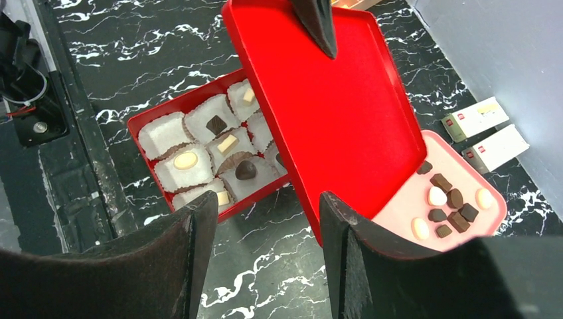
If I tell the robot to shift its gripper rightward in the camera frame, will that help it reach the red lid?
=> yes
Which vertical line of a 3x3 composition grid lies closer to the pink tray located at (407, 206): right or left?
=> right
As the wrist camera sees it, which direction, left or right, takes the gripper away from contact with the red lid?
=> left
